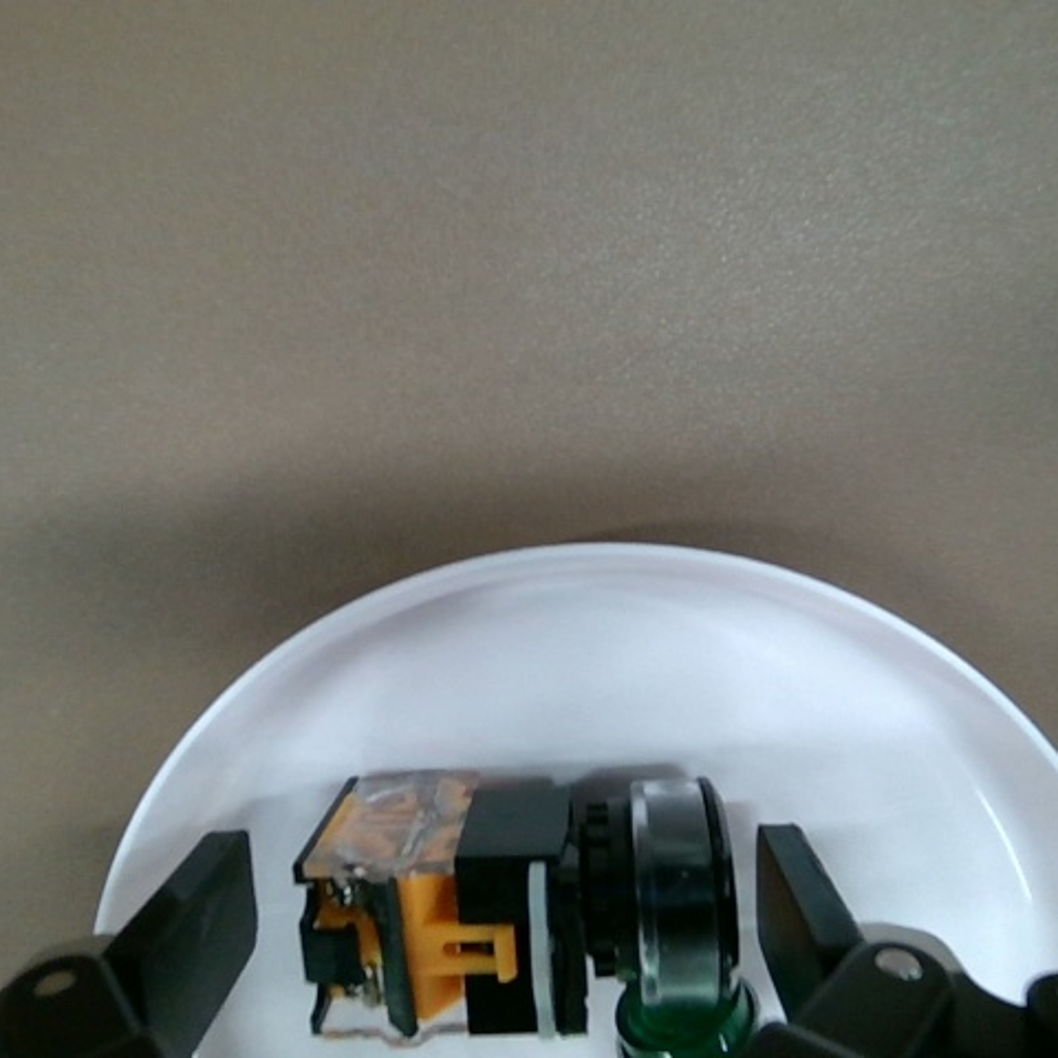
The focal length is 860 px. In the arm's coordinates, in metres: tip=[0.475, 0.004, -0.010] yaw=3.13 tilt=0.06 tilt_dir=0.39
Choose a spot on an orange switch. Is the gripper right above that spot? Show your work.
Orange switch: pixel (457, 904)
Spot straight below the gripper: (503, 843)
Offset right in the picture ≈ -0.003 m
Offset up in the picture ≈ 0.008 m, ignoring height (the point only appears below the landing spot because of the viewpoint)
Picture right, in the arm's axes = (cos(yaw), sin(yaw)) = (cos(3.13), sin(3.13)) = (-1.000, 0.012)
Picture up, in the arm's axes = (-sin(yaw), cos(yaw)) = (-0.012, -1.000)
Move = offset right · picture right + offset up · picture up = -0.003 · (-1.000, 0.012) + 0.008 · (-0.012, -1.000) = (0.003, -0.008) m
Target = tip + move = (0.475, 0.004) + (0.003, -0.008) = (0.478, -0.004) m
Distance to move = √(0.003² + (-0.008)²) = 0.009 m
Lined up (within 0.02 m)? 0.009 < 0.02, so yes
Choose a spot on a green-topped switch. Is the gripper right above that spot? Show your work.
Green-topped switch: pixel (684, 1026)
Spot straight below the gripper: (503, 843)
Offset right in the picture ≈ 0.032 m
Offset up in the picture ≈ -0.023 m
Picture right, in the arm's axes = (cos(yaw), sin(yaw)) = (cos(3.13), sin(3.13)) = (-1.000, 0.012)
Picture up, in the arm's axes = (-sin(yaw), cos(yaw)) = (-0.012, -1.000)
Move = offset right · picture right + offset up · picture up = 0.032 · (-1.000, 0.012) + (-0.023) · (-0.012, -1.000) = (-0.032, 0.023) m
Target = tip + move = (0.475, 0.004) + (-0.032, 0.023) = (0.443, 0.027) m
Distance to move = √((-0.032)² + 0.023²) = 0.039 m
Lined up (within 0.02 m)? 0.039 ≥ 0.02, so no
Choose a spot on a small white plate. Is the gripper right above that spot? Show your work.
Small white plate: pixel (732, 640)
Spot straight below the gripper: (503, 843)
Offset right in the picture ≈ 0.042 m
Offset up in the picture ≈ 0.042 m
Picture right, in the arm's axes = (cos(yaw), sin(yaw)) = (cos(3.13), sin(3.13)) = (-1.000, 0.012)
Picture up, in the arm's axes = (-sin(yaw), cos(yaw)) = (-0.012, -1.000)
Move = offset right · picture right + offset up · picture up = 0.042 · (-1.000, 0.012) + 0.042 · (-0.012, -1.000) = (-0.043, -0.041) m
Target = tip + move = (0.475, 0.004) + (-0.043, -0.041) = (0.432, -0.037) m
Distance to move = √((-0.043)² + (-0.041)²) = 0.059 m
Lined up (within 0.02 m)? 0.059 ≥ 0.02, so no
